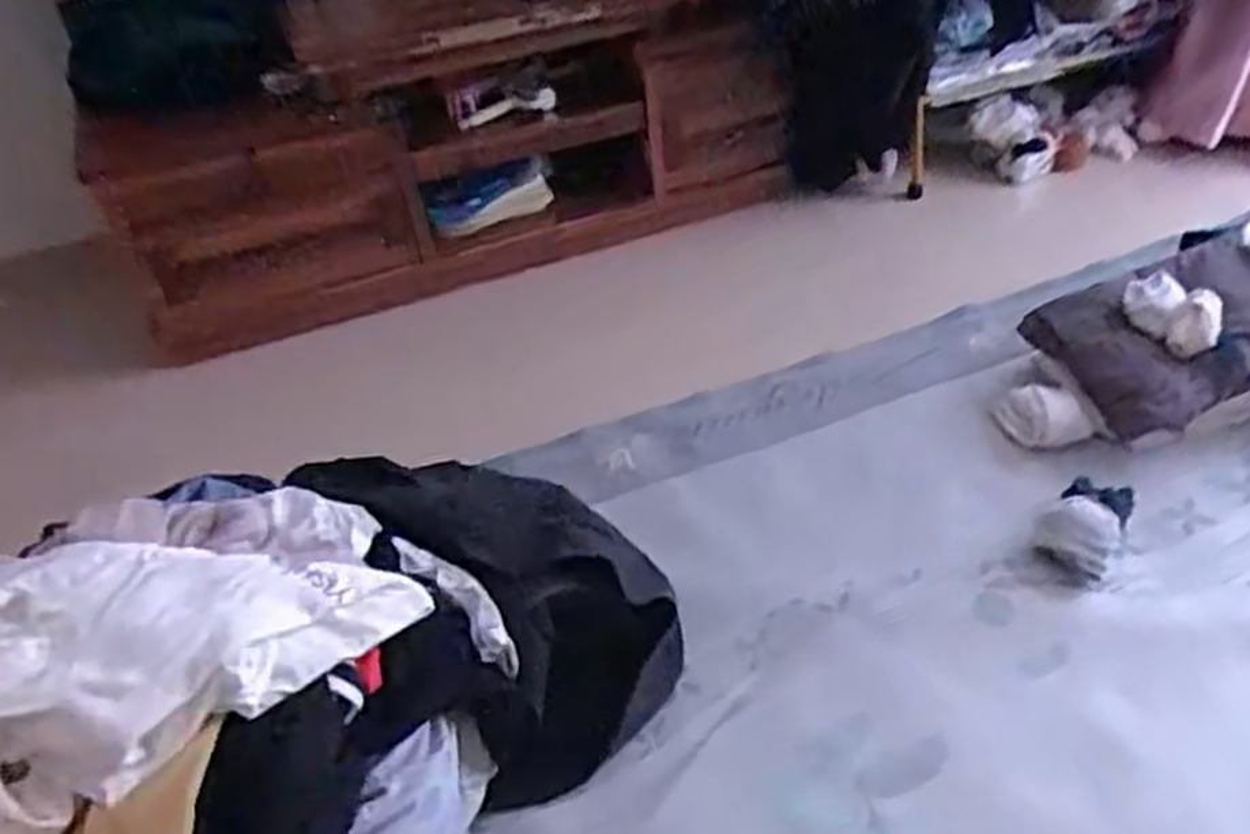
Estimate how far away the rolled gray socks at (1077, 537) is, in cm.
101.0
